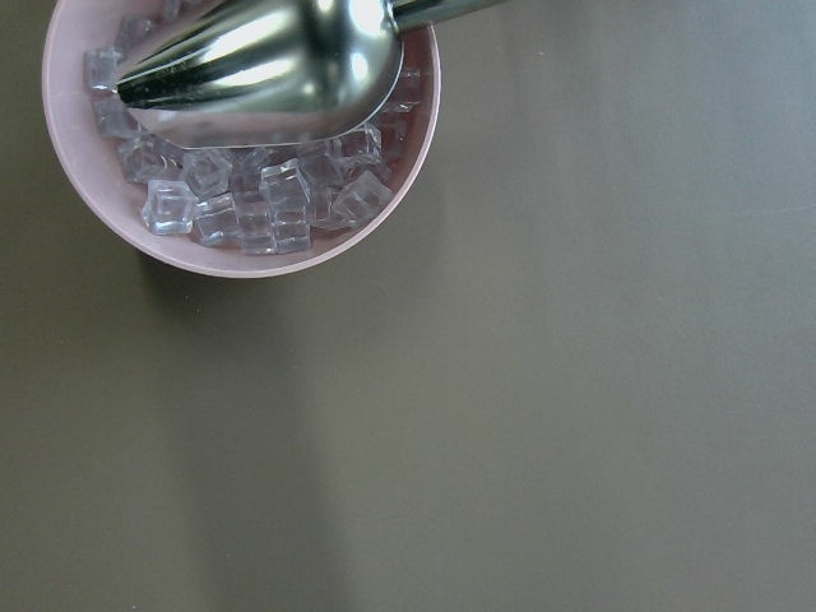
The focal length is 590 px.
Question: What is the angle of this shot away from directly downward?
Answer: 2°

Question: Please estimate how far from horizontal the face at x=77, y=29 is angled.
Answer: 70°

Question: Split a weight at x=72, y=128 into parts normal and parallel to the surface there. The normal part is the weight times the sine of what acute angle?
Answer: 16°

